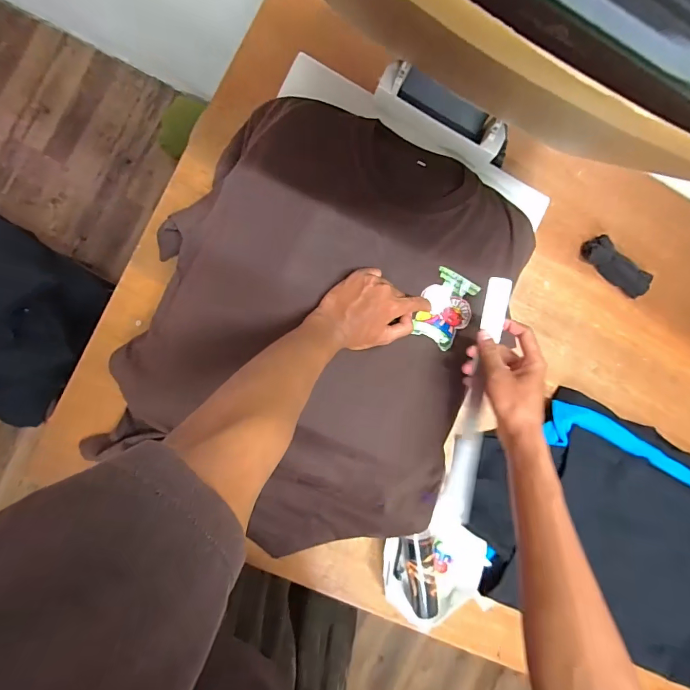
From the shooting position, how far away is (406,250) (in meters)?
0.550

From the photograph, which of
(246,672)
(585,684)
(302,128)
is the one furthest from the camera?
(302,128)

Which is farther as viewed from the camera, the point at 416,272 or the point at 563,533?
the point at 416,272

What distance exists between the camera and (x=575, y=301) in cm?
69.5

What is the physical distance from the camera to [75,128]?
1355mm

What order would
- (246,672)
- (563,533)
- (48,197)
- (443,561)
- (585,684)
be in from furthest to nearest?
1. (48,197)
2. (443,561)
3. (246,672)
4. (563,533)
5. (585,684)

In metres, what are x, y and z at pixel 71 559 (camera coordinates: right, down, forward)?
(-0.092, 0.072, 0.132)

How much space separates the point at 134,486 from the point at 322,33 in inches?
29.11

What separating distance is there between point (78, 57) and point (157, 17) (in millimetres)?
500

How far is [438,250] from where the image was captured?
55.3 centimetres

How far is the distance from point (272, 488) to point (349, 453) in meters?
0.146

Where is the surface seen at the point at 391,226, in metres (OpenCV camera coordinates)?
(0.064, -0.163, 0.543)

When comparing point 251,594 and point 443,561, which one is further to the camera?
point 443,561

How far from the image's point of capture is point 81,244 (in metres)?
1.377

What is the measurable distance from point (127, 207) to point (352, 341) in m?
1.235

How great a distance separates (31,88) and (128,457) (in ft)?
6.110

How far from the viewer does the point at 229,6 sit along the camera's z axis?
3.740ft

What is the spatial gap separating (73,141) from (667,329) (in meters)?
1.789

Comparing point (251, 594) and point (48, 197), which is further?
point (48, 197)

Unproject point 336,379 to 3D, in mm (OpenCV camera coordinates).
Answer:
(-12, 47, 541)

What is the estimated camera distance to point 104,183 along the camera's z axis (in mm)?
1365

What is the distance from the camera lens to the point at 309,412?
531 mm

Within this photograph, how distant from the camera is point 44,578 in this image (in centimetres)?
12.3
